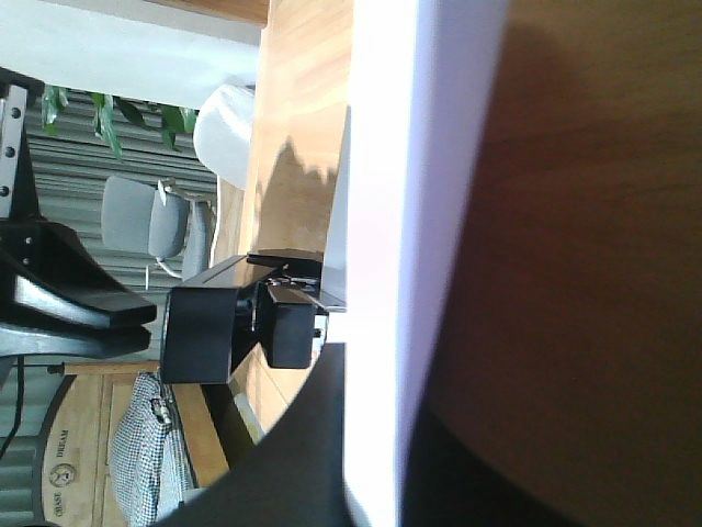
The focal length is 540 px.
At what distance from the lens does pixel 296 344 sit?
7.50 inches

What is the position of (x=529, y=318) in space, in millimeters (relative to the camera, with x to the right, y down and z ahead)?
(51, 21, 157)

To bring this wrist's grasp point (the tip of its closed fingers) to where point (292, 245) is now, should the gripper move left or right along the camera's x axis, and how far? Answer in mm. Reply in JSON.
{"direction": "left", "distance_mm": 39}

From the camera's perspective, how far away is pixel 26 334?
0.590 ft

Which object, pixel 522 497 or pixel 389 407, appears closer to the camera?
pixel 522 497

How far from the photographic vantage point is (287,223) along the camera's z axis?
0.367 metres

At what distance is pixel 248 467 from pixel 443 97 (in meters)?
0.055

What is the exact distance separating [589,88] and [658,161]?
29 mm

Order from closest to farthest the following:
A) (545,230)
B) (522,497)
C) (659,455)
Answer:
1. (522,497)
2. (659,455)
3. (545,230)

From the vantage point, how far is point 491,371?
170 millimetres

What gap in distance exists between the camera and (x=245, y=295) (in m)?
0.189

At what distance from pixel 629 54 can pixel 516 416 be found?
0.101m

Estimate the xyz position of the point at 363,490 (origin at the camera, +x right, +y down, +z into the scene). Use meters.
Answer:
(0.002, 0.032, 0.071)

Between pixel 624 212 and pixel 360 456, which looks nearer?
pixel 360 456

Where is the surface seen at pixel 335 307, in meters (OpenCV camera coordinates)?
(-0.006, 0.023, 0.201)

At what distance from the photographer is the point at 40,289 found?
0.560ft

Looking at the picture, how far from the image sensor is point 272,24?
432 mm

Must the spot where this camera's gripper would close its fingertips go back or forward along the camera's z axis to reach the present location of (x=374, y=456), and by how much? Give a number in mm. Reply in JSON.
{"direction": "back", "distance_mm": 44}

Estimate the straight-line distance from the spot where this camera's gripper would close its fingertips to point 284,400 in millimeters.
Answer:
231

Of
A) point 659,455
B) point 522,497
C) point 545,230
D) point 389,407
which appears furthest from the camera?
point 545,230

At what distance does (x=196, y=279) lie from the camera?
0.195 metres

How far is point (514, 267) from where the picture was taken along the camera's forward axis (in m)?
0.163

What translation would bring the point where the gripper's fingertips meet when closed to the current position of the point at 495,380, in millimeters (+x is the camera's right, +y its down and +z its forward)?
(44, 12, 48)

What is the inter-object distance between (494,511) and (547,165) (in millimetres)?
112

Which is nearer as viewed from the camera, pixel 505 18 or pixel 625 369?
pixel 625 369

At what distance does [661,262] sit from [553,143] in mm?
46

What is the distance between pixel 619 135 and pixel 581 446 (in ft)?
0.253
